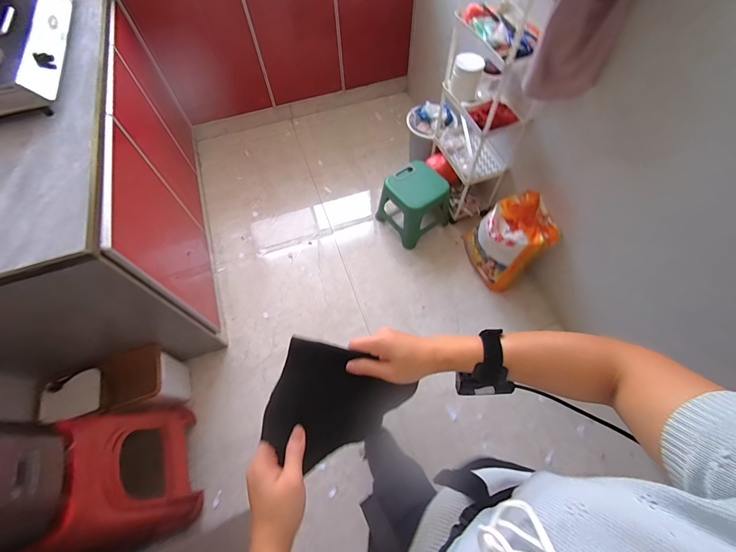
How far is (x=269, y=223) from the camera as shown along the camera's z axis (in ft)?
5.46

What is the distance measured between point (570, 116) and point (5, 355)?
186.3cm

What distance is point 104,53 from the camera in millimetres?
1016

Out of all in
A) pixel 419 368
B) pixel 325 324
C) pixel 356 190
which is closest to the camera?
pixel 419 368

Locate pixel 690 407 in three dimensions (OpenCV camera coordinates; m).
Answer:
(0.250, 0.102, 0.253)

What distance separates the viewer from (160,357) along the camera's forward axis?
1137 millimetres

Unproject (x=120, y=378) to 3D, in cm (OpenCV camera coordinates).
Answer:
(-80.6, 33.4, 106.4)

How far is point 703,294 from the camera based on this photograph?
2.218ft

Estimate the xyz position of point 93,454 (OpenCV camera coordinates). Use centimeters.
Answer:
(-67.1, 43.6, 80.0)

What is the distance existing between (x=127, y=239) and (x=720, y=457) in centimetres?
182.0

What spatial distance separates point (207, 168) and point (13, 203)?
1185 mm

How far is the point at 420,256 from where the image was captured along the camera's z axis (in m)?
1.55

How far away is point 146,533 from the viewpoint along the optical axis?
33.80 inches

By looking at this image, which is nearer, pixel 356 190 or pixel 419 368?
pixel 419 368

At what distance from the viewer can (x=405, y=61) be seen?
83.99 inches

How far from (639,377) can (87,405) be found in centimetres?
140.9

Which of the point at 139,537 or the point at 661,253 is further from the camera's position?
the point at 139,537

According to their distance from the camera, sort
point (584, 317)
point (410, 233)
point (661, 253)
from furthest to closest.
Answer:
point (410, 233)
point (584, 317)
point (661, 253)

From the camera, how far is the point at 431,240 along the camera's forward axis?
1.58 metres

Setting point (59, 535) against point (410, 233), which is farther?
point (410, 233)

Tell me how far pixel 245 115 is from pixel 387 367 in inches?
82.83

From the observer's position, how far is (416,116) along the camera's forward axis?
5.401 ft

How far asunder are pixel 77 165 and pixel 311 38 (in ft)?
4.70
